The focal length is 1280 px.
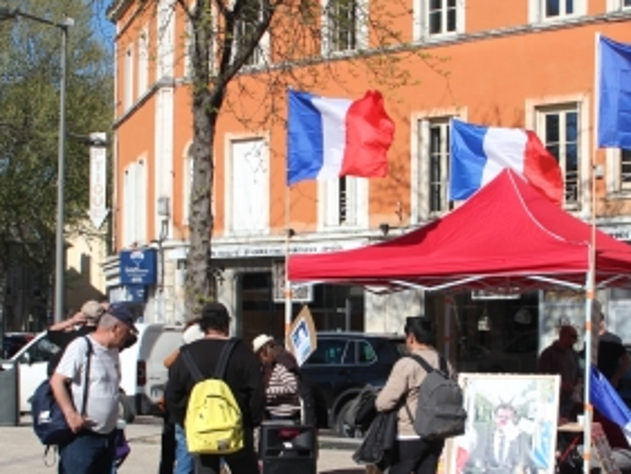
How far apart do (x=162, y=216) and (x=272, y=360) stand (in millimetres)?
20777

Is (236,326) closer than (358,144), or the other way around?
(358,144)

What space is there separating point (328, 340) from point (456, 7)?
8.90 meters

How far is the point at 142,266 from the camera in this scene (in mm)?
31476

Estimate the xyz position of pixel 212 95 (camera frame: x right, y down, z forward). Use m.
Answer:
(-1.15, -1.58, 14.45)

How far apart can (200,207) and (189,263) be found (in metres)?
0.66

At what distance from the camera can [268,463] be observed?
990cm

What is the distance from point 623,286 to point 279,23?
6413 mm

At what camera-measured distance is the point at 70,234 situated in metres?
51.9

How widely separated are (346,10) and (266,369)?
27.9ft

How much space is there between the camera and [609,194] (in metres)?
23.8

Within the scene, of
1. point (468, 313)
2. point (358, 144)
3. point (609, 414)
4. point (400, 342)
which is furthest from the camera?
point (468, 313)

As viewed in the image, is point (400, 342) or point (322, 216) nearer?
point (400, 342)

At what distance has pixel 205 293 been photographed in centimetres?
1425

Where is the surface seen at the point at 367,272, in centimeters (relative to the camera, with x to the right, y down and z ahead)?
(51, 36, 1259)

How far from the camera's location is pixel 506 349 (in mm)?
25095

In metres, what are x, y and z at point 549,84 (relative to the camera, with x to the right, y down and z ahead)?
(4.49, -2.93, 24.66)

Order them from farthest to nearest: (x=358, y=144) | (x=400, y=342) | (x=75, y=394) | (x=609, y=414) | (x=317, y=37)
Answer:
(x=400, y=342)
(x=317, y=37)
(x=358, y=144)
(x=609, y=414)
(x=75, y=394)

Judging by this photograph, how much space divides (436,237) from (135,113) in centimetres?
2211

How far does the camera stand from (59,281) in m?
29.3

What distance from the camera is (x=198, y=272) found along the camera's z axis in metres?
14.3

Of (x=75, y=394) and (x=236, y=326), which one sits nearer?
(x=75, y=394)

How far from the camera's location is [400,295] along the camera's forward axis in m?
26.2
